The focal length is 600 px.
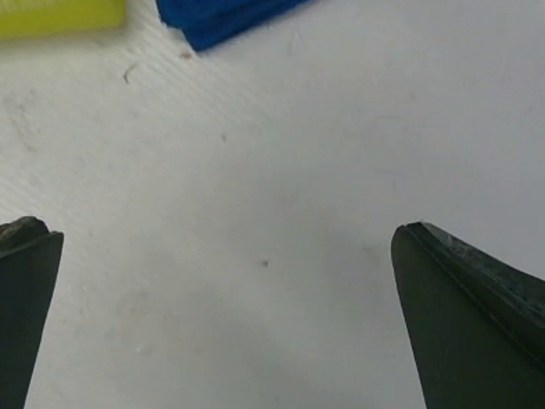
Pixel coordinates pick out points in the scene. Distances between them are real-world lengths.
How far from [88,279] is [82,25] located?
119 mm

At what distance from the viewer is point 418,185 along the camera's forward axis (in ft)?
0.98

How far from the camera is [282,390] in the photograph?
0.30 m

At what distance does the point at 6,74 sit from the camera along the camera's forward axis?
10.77 inches

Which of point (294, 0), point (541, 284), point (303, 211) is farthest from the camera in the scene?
point (303, 211)

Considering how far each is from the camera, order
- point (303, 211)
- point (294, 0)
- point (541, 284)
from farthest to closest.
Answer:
point (303, 211), point (294, 0), point (541, 284)

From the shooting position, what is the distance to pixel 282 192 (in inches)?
11.50

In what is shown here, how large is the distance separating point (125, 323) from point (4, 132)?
108mm

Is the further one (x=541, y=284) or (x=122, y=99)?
(x=122, y=99)

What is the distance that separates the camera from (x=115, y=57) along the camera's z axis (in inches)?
10.93

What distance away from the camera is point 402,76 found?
0.29m

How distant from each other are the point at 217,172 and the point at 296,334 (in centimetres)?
8.8

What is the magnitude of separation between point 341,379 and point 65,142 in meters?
0.18

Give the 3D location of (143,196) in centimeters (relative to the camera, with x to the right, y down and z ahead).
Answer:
(-6.2, -0.4, 28.6)

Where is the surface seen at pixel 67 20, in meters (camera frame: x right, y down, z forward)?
(-0.087, -0.078, 0.246)

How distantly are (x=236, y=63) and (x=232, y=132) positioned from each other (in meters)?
0.03

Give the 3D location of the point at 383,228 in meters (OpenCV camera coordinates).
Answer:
(0.053, 0.011, 0.299)

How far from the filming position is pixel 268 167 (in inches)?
11.42

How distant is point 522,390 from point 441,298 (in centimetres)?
3.3

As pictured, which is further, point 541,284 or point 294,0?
point 294,0

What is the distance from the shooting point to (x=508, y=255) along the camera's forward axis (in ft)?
1.00

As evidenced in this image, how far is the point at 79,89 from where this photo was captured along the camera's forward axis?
278mm

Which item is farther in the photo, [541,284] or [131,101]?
[131,101]
